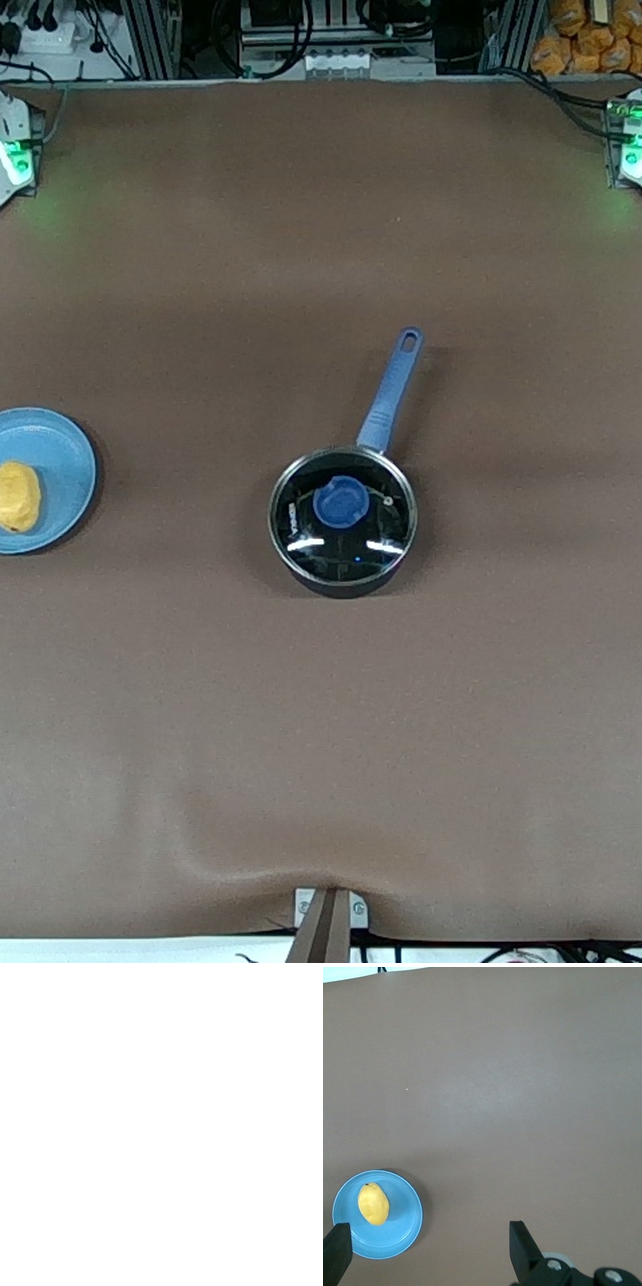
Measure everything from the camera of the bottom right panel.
Q1. please estimate depth for the potato located at (374, 1204)
In inches, please. Leave out the unit.
A1. 22.1

Q2. How far does the potato located at (374, 1204) sit to either side of the jaws in inches?
A2. left: 5.6

